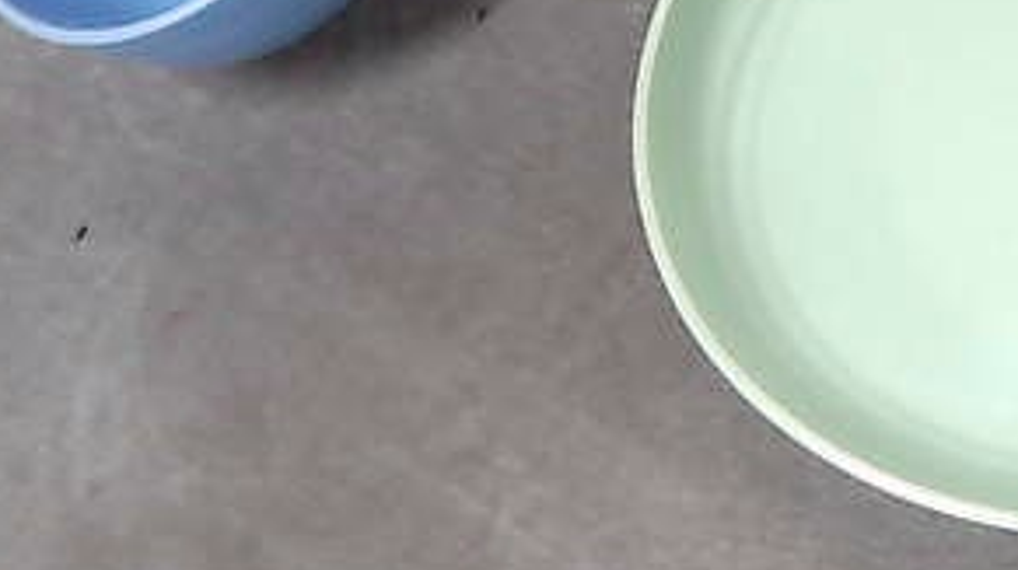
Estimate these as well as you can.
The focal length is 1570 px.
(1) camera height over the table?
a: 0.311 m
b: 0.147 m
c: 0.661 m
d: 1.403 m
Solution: a
